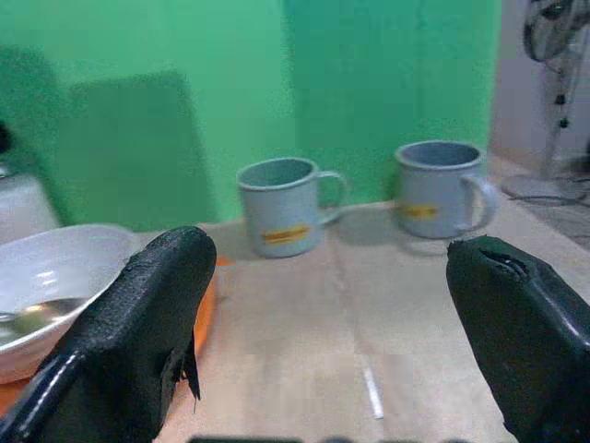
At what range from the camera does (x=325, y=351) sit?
0.895 feet

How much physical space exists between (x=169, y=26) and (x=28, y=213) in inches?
9.63

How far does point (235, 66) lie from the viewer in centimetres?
39.9

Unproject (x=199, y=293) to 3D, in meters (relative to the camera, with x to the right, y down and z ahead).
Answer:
(-0.024, 0.017, 0.091)

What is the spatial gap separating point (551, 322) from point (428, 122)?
1.359 ft

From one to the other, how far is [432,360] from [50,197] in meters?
0.454

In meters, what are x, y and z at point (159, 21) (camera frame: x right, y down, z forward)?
(-0.140, -0.203, 0.375)

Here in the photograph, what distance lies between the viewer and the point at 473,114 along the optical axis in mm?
439

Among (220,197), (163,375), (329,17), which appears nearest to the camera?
(163,375)

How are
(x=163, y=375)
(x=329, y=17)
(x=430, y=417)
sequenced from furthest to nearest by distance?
(x=329, y=17) → (x=430, y=417) → (x=163, y=375)

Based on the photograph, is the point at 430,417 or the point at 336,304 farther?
the point at 336,304

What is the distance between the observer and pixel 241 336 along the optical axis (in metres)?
0.296

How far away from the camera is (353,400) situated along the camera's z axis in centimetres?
23.4

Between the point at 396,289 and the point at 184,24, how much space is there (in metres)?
0.332

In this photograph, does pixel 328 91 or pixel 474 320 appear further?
pixel 328 91

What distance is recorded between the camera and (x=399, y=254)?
370 mm

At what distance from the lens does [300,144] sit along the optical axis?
0.440 metres

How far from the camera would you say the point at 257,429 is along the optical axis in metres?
0.224

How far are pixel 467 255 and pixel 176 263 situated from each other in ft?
0.222

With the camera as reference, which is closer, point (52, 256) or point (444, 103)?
point (52, 256)

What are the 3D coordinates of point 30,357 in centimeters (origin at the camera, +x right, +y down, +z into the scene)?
(-15.7, 7.9, 21.9)

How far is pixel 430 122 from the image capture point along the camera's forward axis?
1.442 feet

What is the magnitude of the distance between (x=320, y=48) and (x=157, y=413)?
1.297ft
